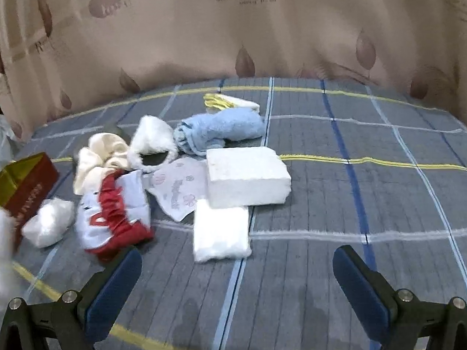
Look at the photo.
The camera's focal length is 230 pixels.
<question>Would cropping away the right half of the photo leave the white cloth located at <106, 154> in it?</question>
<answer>yes</answer>
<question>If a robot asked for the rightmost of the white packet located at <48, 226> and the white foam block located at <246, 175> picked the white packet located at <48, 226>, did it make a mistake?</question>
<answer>yes</answer>
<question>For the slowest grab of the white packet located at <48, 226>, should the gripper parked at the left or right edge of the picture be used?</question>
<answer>right</answer>
